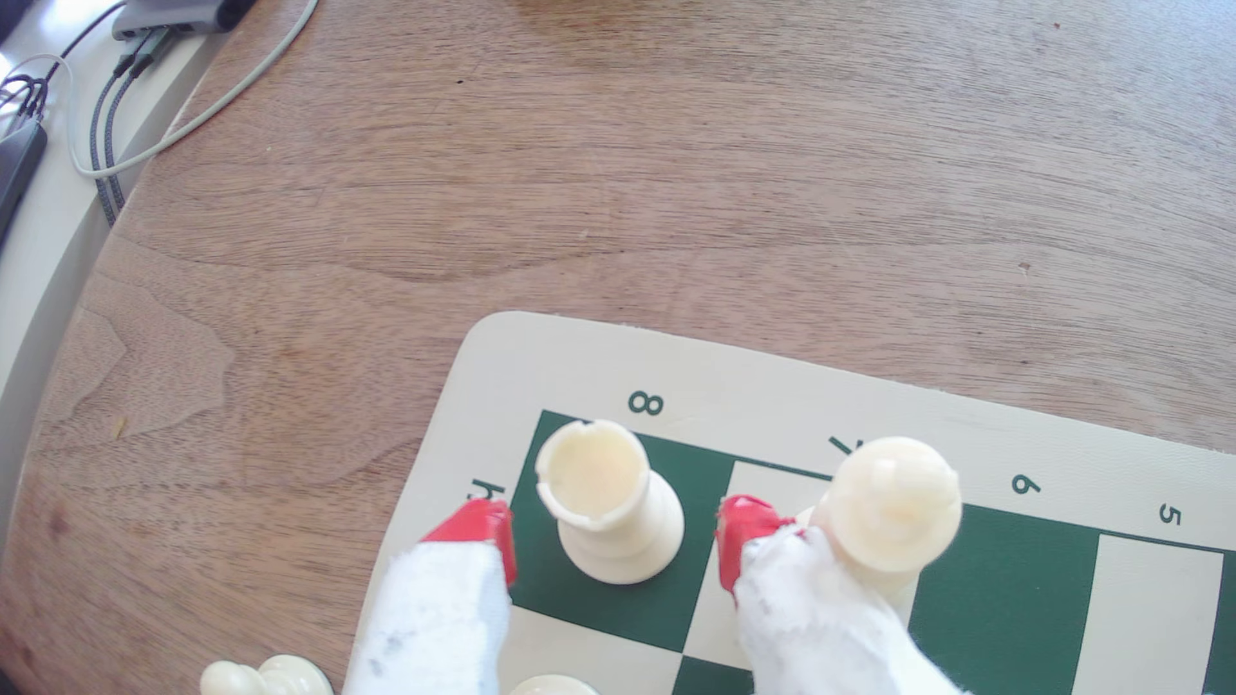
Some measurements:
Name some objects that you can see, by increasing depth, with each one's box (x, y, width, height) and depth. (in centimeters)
- white chess pawn: [797, 437, 165, 187]; 8.0 cm
- white chess pawn: [535, 420, 149, 164]; 11.1 cm
- green and white chessboard: [358, 313, 878, 382]; 12.6 cm

